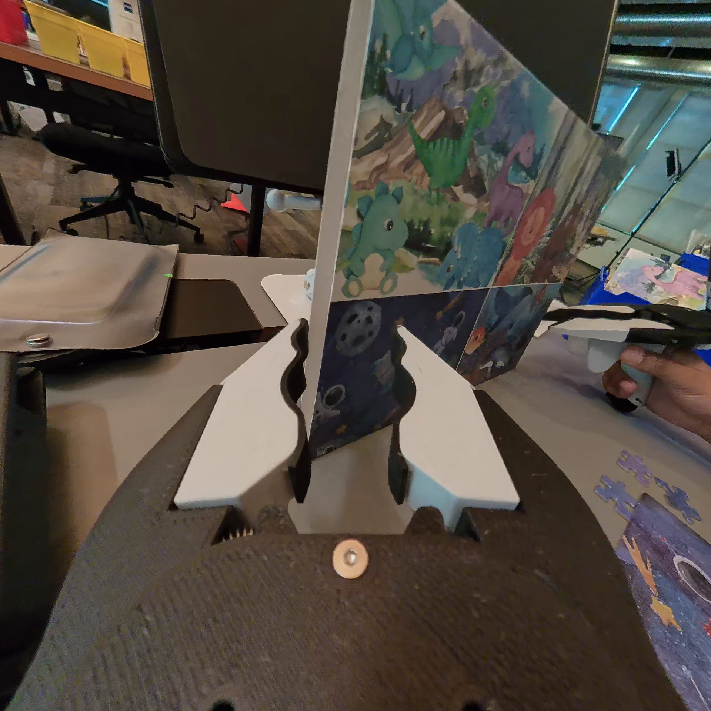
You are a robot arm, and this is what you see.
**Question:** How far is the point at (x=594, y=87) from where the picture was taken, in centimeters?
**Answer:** It's 32.6 cm away.

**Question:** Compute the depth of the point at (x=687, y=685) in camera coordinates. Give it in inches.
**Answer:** The point at (x=687, y=685) sits about 6.1 in away.

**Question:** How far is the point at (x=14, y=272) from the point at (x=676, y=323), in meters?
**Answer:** Best guess: 0.572 m.

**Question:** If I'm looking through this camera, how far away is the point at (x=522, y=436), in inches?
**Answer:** 3.1 in or so.

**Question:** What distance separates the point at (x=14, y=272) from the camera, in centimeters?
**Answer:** Roughly 22.3 cm from the viewpoint.

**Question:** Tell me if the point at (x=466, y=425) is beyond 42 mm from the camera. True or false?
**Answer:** true

